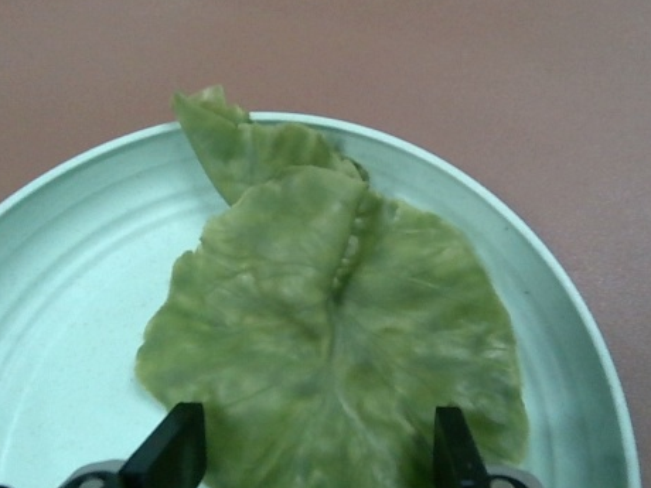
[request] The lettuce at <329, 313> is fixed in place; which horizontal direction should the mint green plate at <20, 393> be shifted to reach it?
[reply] Right
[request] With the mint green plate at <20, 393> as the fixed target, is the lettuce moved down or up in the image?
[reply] Down
